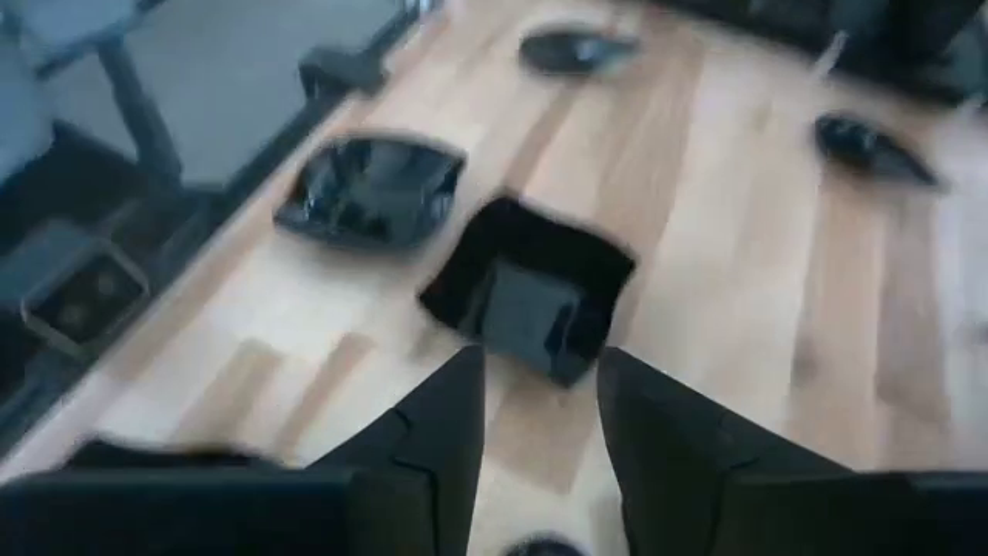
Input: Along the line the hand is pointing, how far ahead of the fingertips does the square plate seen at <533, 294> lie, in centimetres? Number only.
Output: 15.0
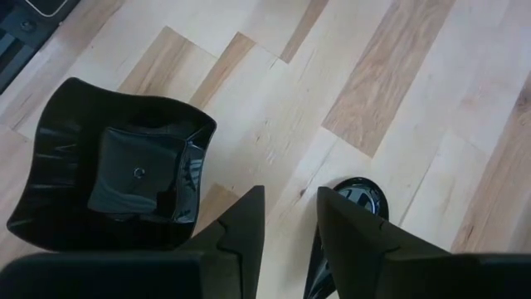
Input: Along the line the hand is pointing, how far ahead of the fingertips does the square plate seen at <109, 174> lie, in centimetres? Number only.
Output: 5.8
